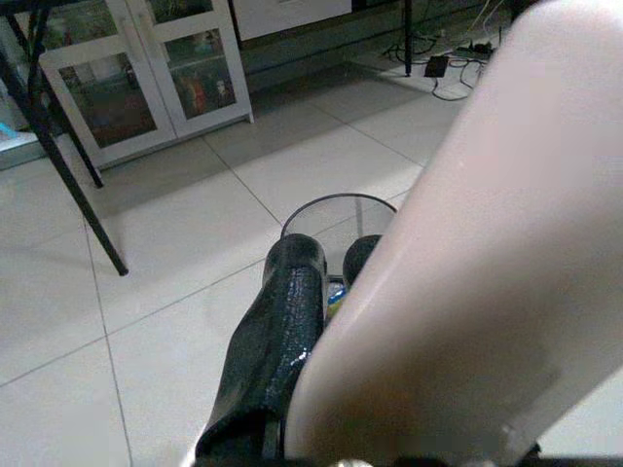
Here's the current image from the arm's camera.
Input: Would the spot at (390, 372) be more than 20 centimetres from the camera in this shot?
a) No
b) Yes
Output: a
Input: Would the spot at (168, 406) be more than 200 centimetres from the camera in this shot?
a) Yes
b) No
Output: b
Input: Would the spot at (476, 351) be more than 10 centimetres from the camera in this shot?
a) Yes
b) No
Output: b
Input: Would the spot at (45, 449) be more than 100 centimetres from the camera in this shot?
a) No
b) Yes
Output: a
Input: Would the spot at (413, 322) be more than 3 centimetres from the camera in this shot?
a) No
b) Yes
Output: b
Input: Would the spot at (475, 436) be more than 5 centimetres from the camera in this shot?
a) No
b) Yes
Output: b
